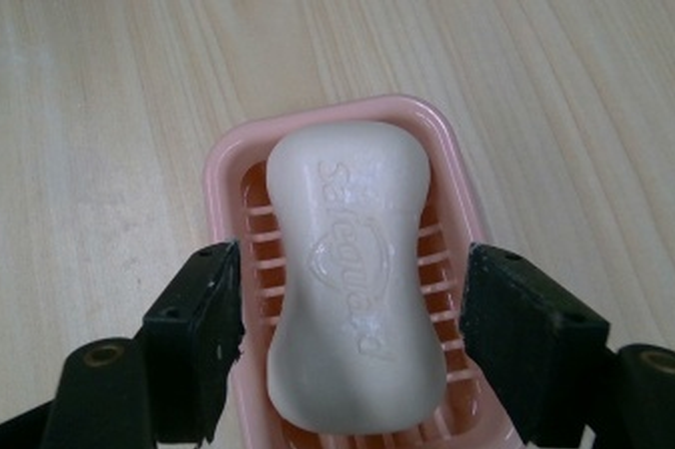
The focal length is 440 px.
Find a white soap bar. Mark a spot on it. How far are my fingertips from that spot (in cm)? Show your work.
Where the fingertips would meet: at (344, 265), depth ≈ 11.2 cm
White soap bar: at (355, 365), depth ≈ 11.4 cm
Ahead = object depth - fingertip depth = 11.4 - 11.2 = 0.2 cm
Right of the fingertips ≈ 0.3 cm
Down from the fingertips ≈ 2.6 cm
Distance = √(ahead² + right² + down²) = √(0.2² + 0.3² + 2.6²) = 2.6 cm
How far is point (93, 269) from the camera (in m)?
0.171
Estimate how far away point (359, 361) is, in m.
0.114
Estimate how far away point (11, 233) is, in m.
0.176
